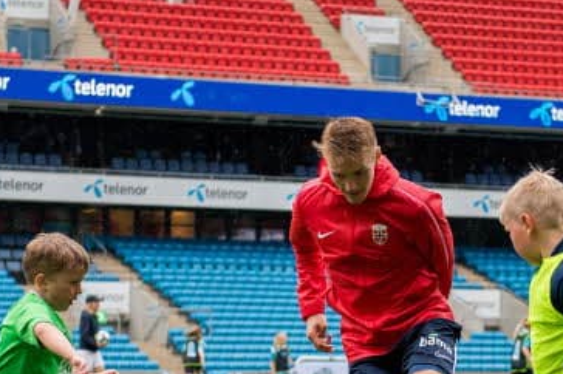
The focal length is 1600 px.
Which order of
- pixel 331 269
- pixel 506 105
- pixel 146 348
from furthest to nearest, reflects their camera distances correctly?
pixel 506 105 > pixel 146 348 > pixel 331 269

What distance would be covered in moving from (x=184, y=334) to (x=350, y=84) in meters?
9.19

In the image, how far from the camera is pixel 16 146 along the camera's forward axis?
129ft

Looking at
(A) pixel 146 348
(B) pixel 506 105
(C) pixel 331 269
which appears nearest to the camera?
(C) pixel 331 269

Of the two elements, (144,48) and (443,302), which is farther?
(144,48)

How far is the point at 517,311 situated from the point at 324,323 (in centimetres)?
3179

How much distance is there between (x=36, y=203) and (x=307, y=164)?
7.42 m

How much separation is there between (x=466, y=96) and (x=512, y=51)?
4.76 m

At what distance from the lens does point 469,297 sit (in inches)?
1507

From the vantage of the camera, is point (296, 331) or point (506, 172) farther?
point (506, 172)

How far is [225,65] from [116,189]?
432 cm

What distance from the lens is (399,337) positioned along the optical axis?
24.3ft

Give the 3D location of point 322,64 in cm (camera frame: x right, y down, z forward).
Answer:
(105, -315, 4128)

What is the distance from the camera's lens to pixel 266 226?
41.9m

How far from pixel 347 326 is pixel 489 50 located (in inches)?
1470

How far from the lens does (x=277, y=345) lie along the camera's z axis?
2918 cm

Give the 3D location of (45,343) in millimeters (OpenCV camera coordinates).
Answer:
(-1016, 676, 6854)

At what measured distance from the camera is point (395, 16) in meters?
44.7

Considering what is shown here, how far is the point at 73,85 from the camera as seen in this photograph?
37.0 meters

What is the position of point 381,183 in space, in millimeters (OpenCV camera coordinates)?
(456, -17, 7355)

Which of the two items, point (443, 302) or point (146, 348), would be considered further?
point (146, 348)

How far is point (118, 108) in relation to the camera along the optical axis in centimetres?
3793

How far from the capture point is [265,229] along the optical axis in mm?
41839
